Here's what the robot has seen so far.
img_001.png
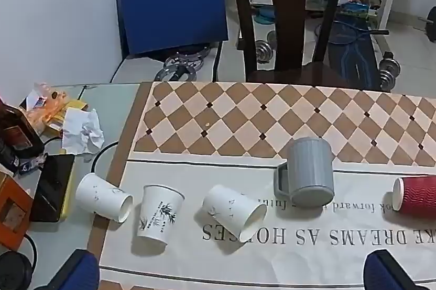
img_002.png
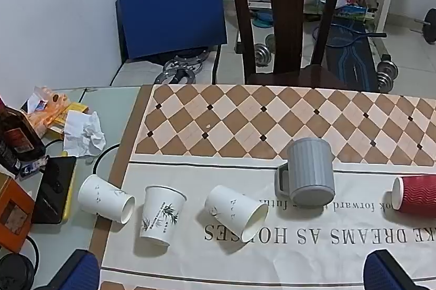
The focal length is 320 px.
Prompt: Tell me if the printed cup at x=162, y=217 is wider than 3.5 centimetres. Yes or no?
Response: yes

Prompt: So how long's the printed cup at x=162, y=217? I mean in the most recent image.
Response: Approximately 9.2 centimetres.

